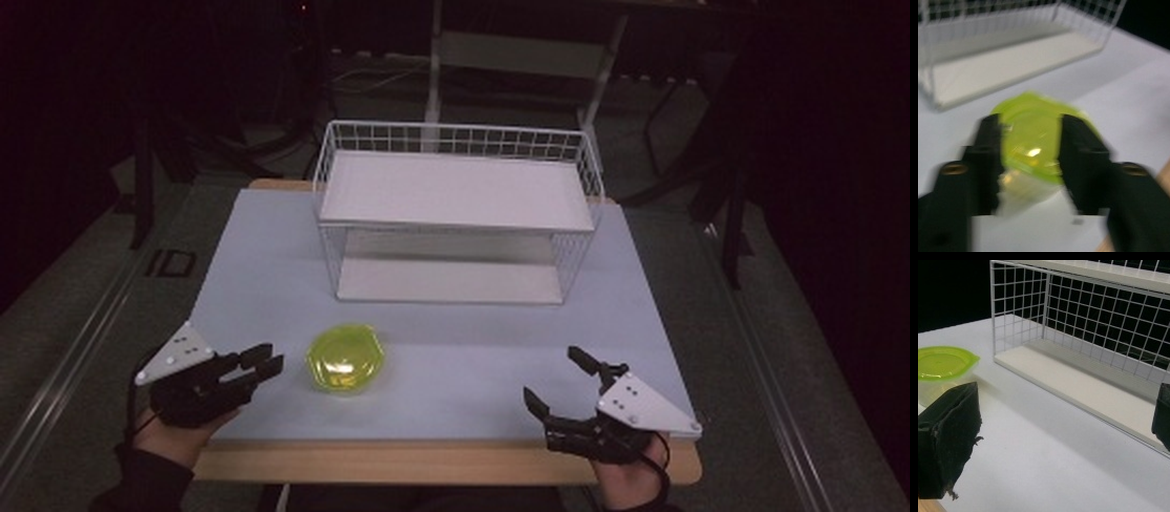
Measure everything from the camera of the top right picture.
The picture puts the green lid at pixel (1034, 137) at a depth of eight inches.
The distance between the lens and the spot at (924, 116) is eleven inches.
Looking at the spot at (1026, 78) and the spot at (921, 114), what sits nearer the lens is the spot at (921, 114).
